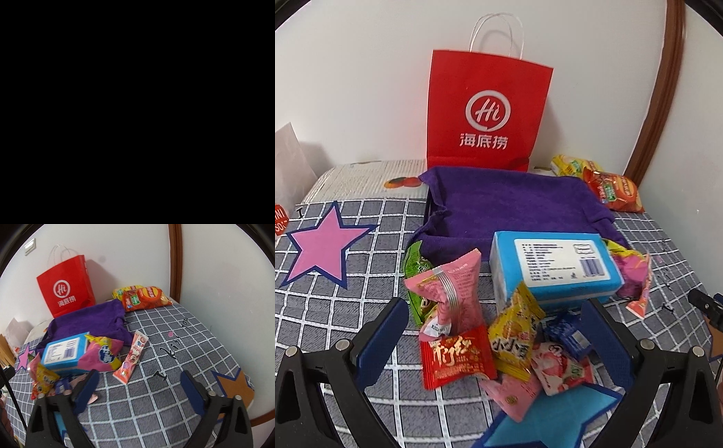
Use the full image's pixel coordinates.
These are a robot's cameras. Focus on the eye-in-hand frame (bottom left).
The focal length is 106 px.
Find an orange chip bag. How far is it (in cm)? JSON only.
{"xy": [146, 296], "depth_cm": 39.5}
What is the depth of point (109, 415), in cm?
15.9
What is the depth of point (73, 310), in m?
0.41
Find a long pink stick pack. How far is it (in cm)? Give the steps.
Position in the image: (131, 357)
Endpoints: (119, 380), (143, 334)
Size in pixels = √((143 - 119)² + (380 - 334)²) = 52 px
Physical size ≈ 12.2 cm
Distance from the camera = focal length · physical size / size in pixels = 106 · 12.2 / 52 = 24.9 cm
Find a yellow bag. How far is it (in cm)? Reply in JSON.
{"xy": [119, 292], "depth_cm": 43.9}
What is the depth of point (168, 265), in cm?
49.8
